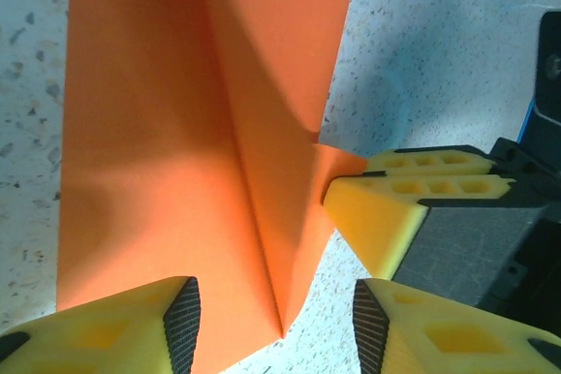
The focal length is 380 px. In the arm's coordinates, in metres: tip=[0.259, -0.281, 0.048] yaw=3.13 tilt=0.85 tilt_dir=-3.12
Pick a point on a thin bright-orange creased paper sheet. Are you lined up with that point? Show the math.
Thin bright-orange creased paper sheet: pixel (205, 26)
Where the gripper would land if it went straight down: (184, 232)
Gap right in the image ≈ 0.013 m
Gap up in the image ≈ 0.059 m
Image right, in the arm's axes = (cos(yaw), sin(yaw)) = (cos(3.13), sin(3.13)) = (-1.000, 0.012)
Image up, in the arm's axes = (-sin(yaw), cos(yaw)) = (-0.012, -1.000)
Move = gap right × image right + gap up × image up = 0.013 × (-1.000, 0.012) + 0.059 × (-0.012, -1.000) = (-0.014, -0.059) m
Goal = tip + move = (0.259, -0.281) + (-0.014, -0.059) = (0.245, -0.340) m
Length of the move = √((-0.014)² + (-0.059)²) = 0.061 m
Lined up (within 0.02 m)? 0.061 ≥ 0.02, so no
